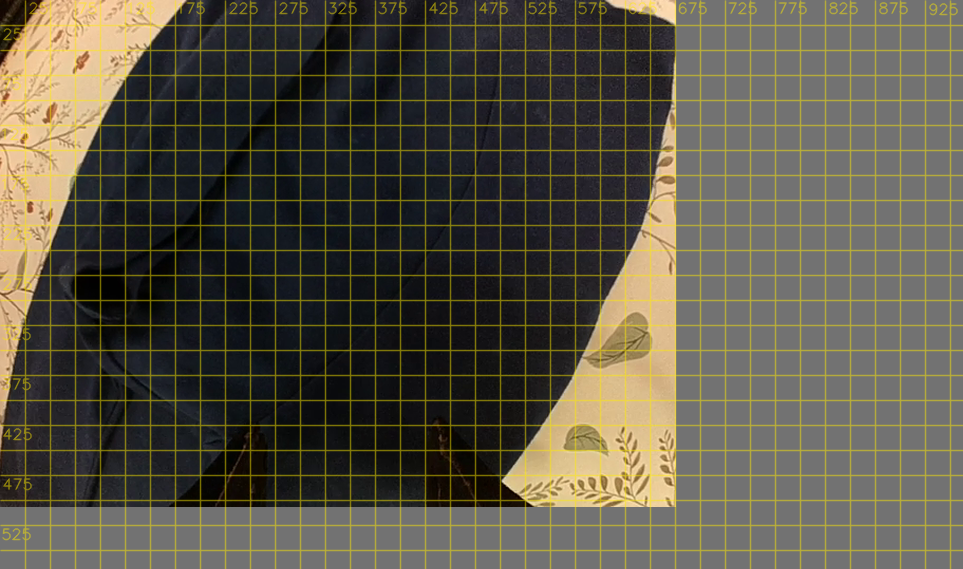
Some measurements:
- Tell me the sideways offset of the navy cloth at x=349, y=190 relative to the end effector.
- 0.002 m right
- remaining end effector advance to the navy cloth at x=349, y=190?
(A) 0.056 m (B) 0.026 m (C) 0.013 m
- A
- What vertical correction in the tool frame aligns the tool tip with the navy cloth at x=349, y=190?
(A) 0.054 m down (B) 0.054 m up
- B
